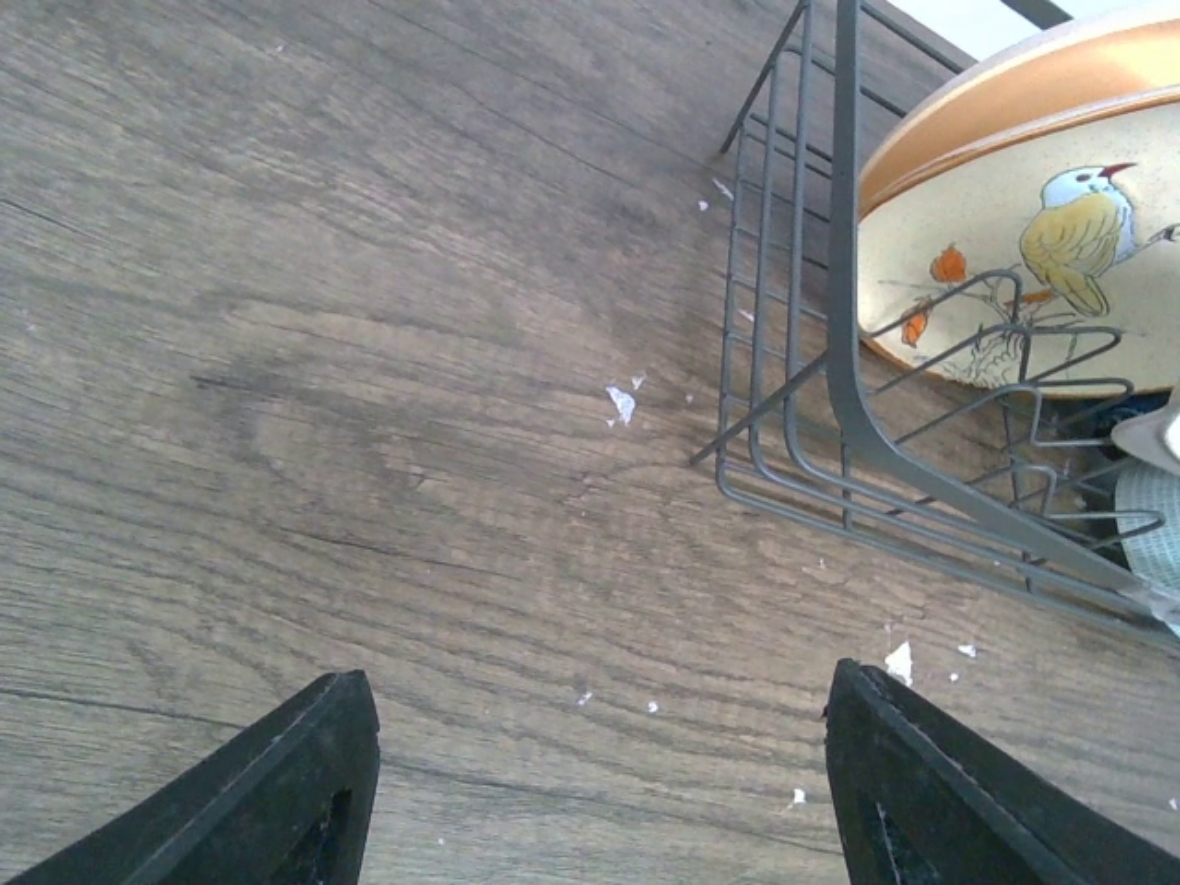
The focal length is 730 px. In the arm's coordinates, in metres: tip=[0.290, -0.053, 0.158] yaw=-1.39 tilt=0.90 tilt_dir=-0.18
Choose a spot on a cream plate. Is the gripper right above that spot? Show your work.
Cream plate: at (1066, 201)
Going straight down, the gripper lands at: (405, 730)
Offset right in the picture ≈ 0.193 m
Offset up in the picture ≈ 0.172 m
Picture right, in the arm's axes = (cos(yaw), sin(yaw)) = (cos(-1.39), sin(-1.39)) = (0.180, -0.984)
Picture up, in the arm's axes = (-sin(yaw), cos(yaw)) = (0.984, 0.180)
Move = offset right × picture right + offset up × picture up = 0.193 × (0.180, -0.984) + 0.172 × (0.984, 0.180) = (0.204, -0.159) m
New position = tip + move = (0.290, -0.053) + (0.204, -0.159) = (0.494, -0.212) m
Length of the move = √(0.204² + (-0.159)²) = 0.259 m
Lined up (within 0.02 m)? 0.259 ≥ 0.02, so no
